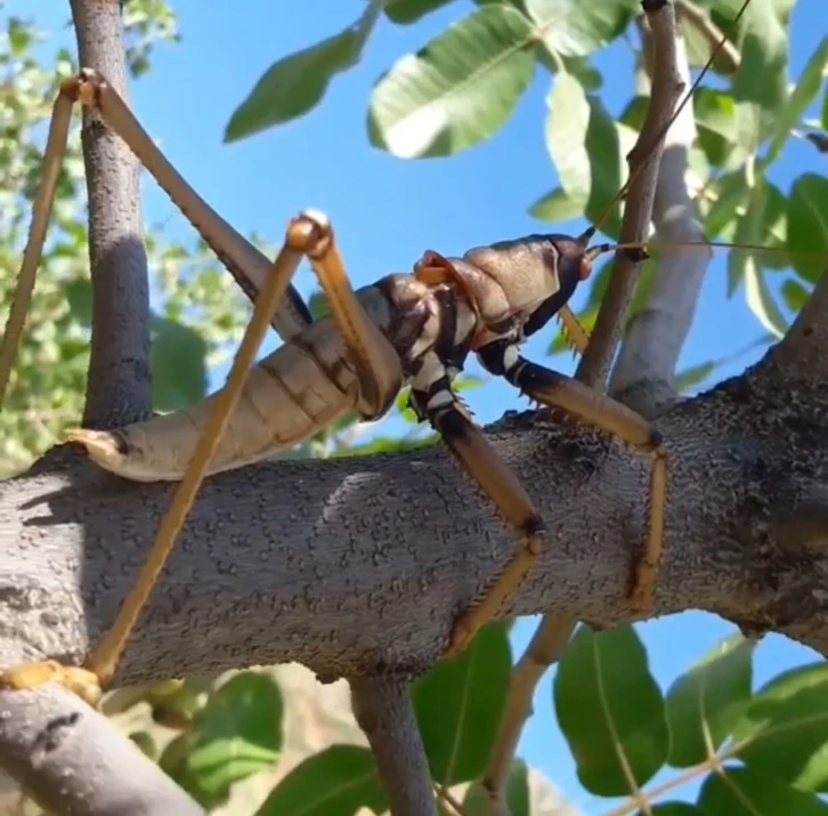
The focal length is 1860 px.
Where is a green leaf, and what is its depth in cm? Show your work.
Position in the image: (611, 710)
Opposite edges: (598, 635), (625, 792)
Size in pixels = sqrt((625 - 598)^2 + (792 - 635)^2) = 159 px
Physical size ≈ 3.4 cm
Distance from the camera = focal length * physical size / size in pixels = 1860 * 3.4 / 159 = 39.8 cm
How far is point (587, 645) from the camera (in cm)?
39.8
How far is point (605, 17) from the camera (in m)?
0.41
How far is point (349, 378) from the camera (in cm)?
36.7
